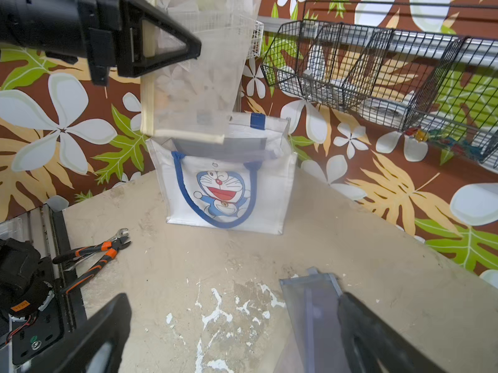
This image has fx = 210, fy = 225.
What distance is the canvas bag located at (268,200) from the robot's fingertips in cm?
40 centimeters
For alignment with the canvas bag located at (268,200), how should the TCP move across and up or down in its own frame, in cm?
right 8 centimeters; down 16 centimeters
